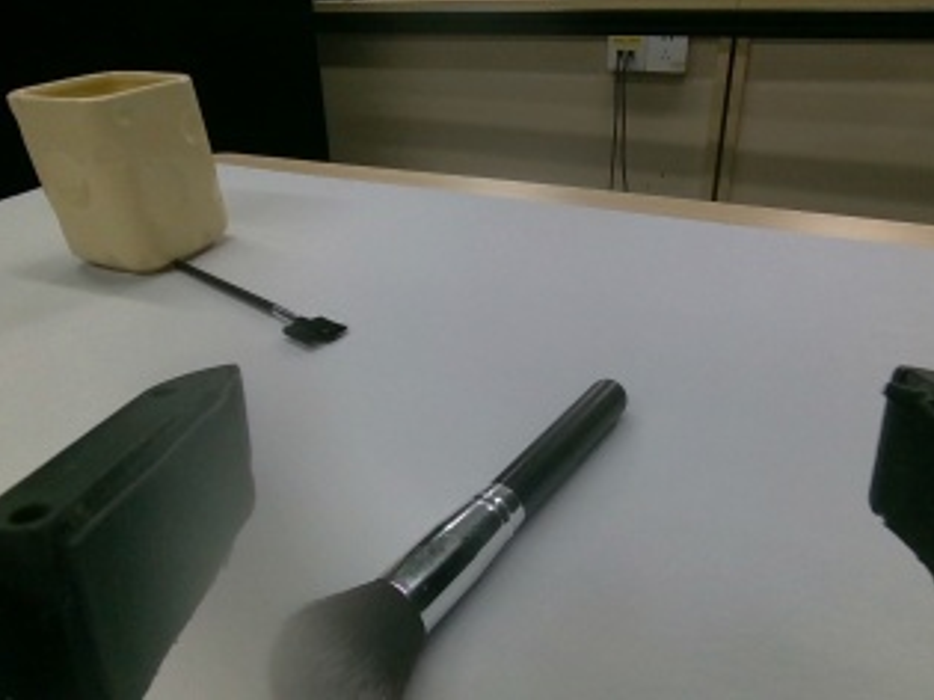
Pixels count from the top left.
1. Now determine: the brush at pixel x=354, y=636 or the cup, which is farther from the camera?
the cup
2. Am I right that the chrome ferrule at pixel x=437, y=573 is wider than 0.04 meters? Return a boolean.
false
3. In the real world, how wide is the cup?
0.098 meters
